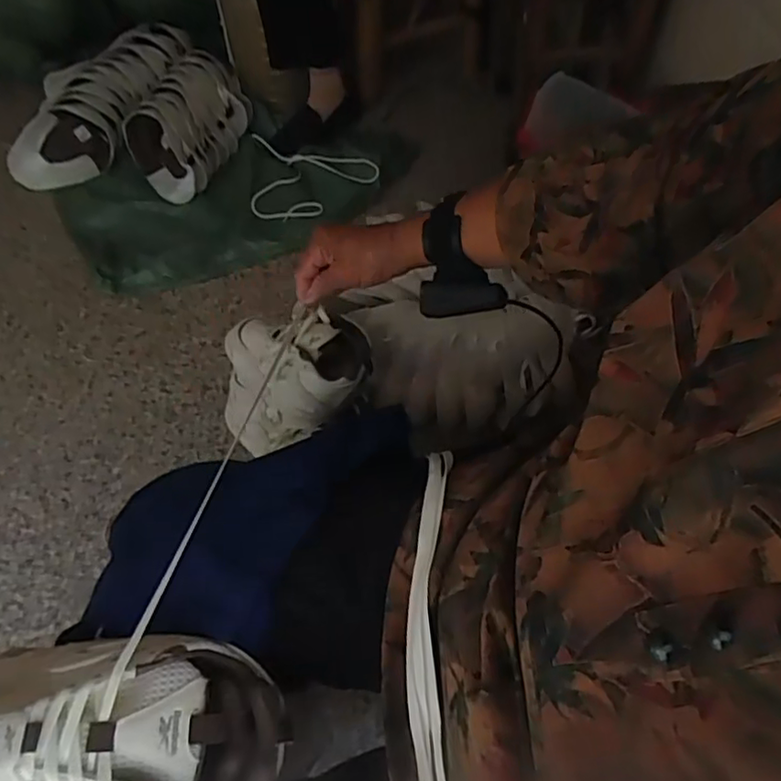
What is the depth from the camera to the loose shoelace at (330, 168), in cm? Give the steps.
Opposite edges: (251, 138), (378, 165)
Real span parallel to the image plane ≈ 26.5 cm
Span in the image = √((378 - 251)² + (165 - 138)²) = 130 px
Focal length ≈ 610 px
Distance from the camera = focal length × real span / span in the image = 610 × 26.5 / 130 = 124.3 cm
